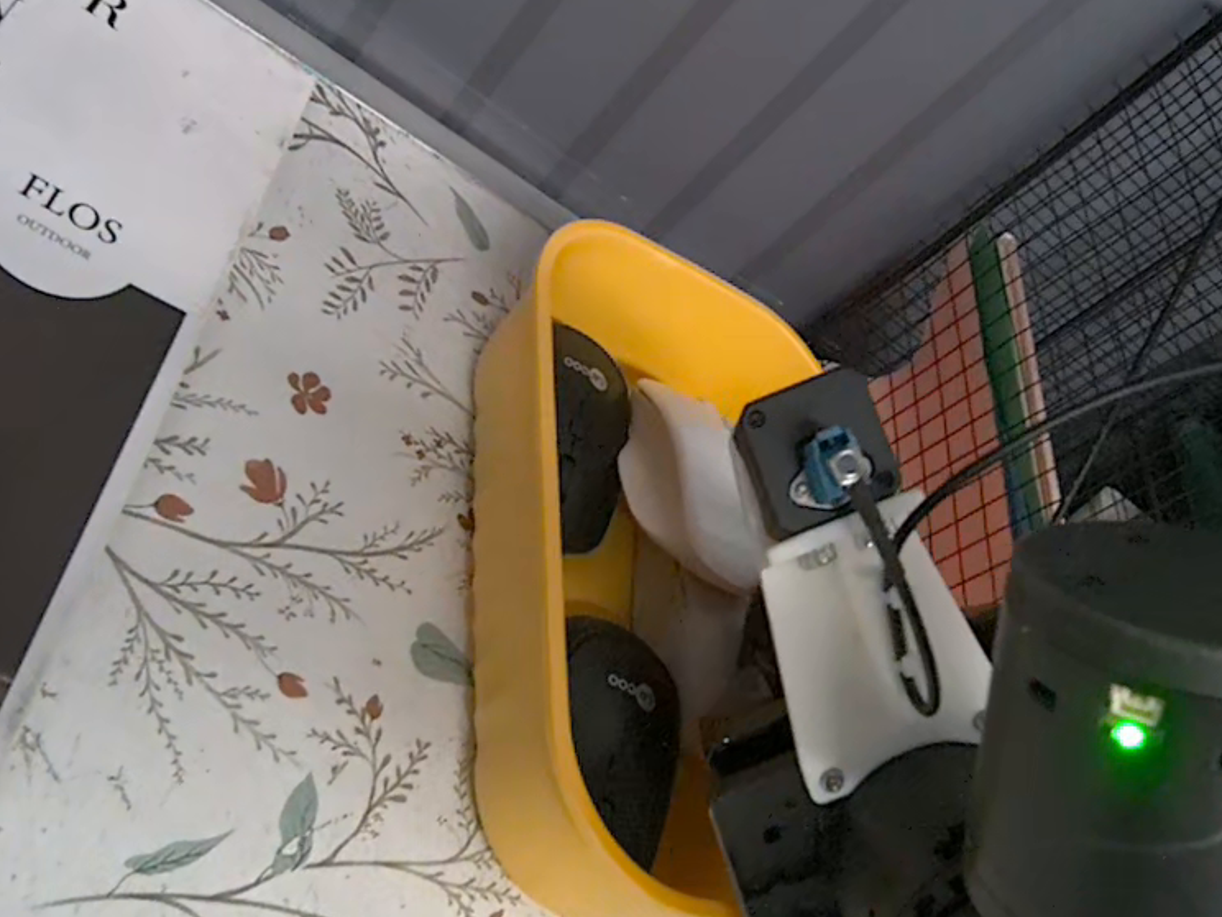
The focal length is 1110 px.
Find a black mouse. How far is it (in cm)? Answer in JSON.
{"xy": [590, 391], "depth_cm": 42.2}
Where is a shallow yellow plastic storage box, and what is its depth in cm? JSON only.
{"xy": [667, 317], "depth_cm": 46.3}
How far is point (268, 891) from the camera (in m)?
0.305
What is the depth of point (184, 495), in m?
0.337
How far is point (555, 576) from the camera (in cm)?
32.9
